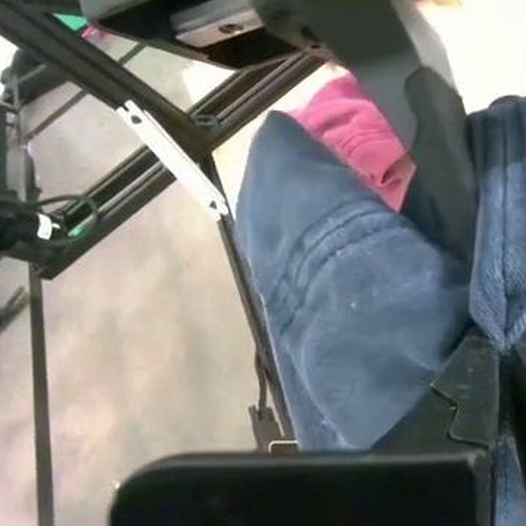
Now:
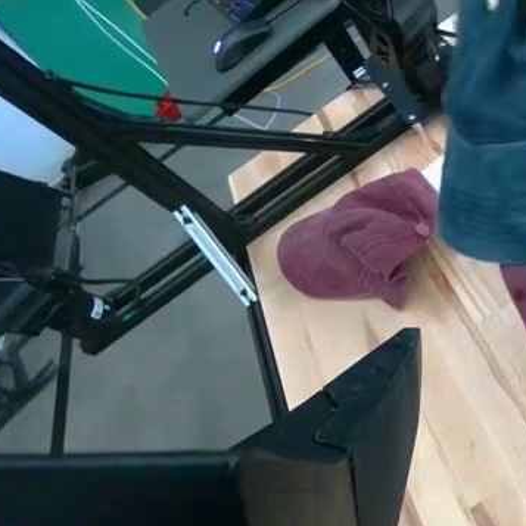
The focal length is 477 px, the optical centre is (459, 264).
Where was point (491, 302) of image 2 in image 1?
hidden
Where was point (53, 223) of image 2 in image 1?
[0, 142]
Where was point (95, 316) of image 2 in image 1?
[43, 235]
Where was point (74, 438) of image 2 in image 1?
[56, 366]
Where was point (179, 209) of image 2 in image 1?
[124, 106]
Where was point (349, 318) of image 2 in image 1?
hidden
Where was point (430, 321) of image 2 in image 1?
hidden
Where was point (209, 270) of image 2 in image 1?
[171, 181]
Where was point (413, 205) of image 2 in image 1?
hidden
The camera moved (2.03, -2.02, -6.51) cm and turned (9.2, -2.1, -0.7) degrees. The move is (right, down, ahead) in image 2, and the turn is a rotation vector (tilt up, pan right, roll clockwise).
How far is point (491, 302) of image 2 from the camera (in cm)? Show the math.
In image 1: hidden, so can't triangulate
Depth ≈ 49.9 cm
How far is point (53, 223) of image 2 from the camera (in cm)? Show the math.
In image 1: (0, 142)
Lens distortion: too large to triangulate
Depth ≈ 266.1 cm
